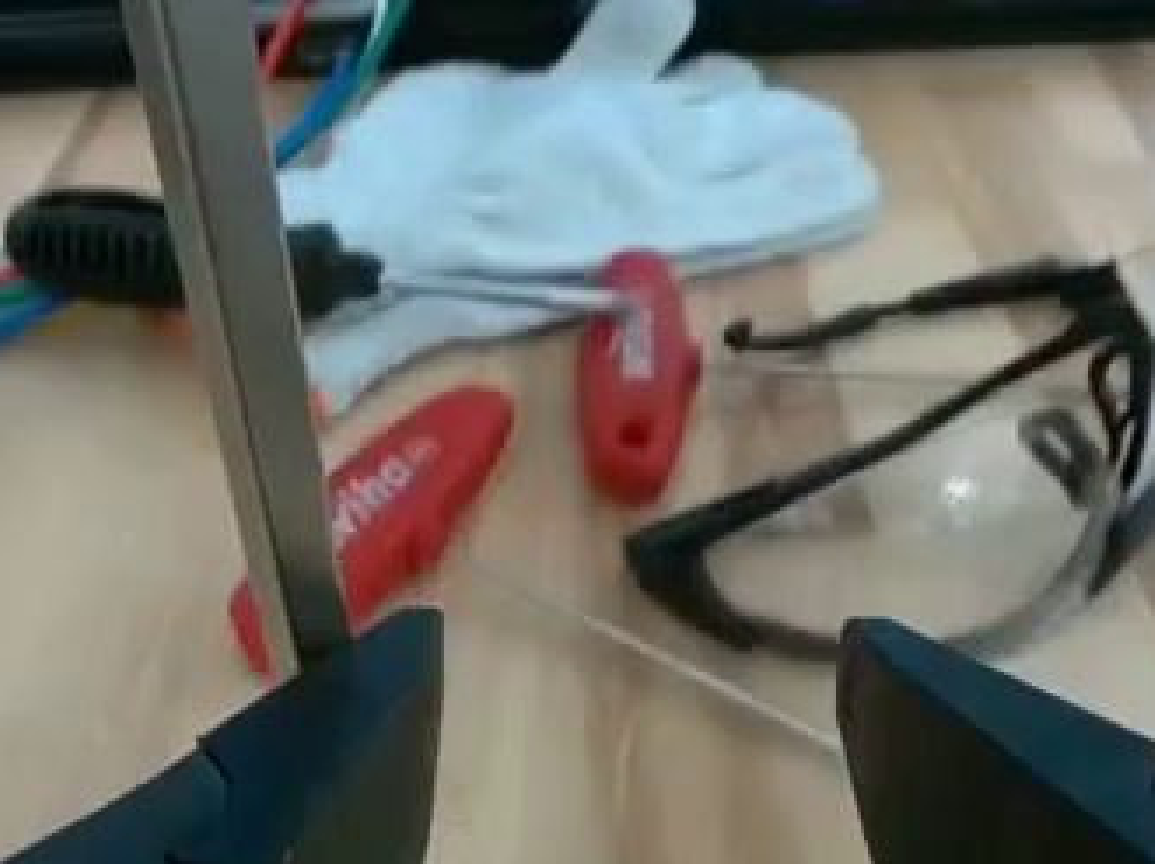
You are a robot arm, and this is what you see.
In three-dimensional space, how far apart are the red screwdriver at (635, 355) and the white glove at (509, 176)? The distance separating the red screwdriver at (635, 355) and the white glove at (509, 176) is roughly 7.7 centimeters.
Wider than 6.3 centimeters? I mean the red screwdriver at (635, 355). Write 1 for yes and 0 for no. 0
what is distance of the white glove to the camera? In camera coordinates, the white glove has a depth of 29.5 centimeters.
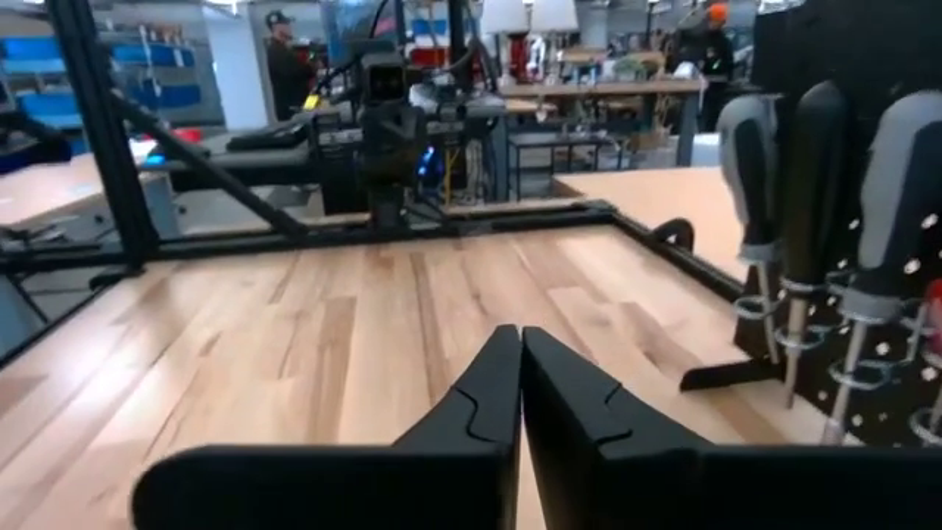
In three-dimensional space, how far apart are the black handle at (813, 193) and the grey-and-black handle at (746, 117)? The distance separating the black handle at (813, 193) and the grey-and-black handle at (746, 117) is roughly 5.7 centimeters.
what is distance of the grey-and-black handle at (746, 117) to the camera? In camera coordinates, the grey-and-black handle at (746, 117) has a depth of 27.2 centimeters.
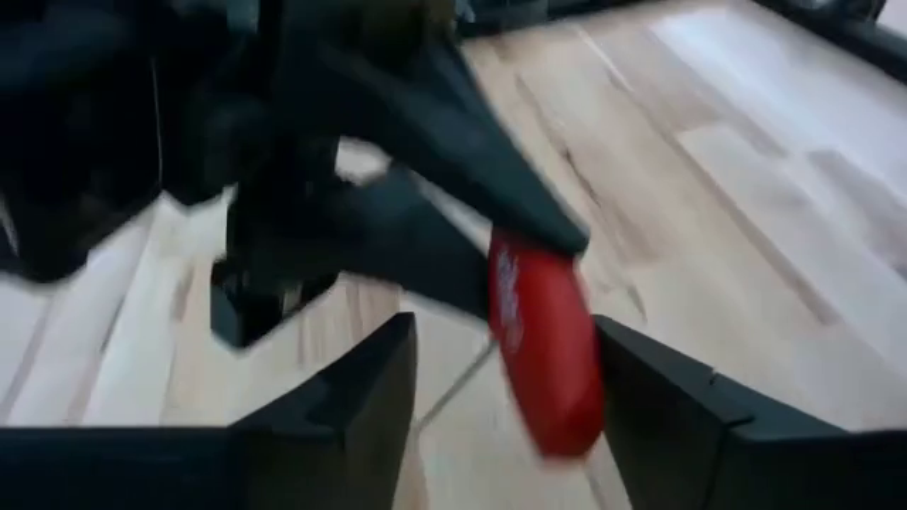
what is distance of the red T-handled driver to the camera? In camera coordinates, the red T-handled driver has a depth of 8.9 centimeters.
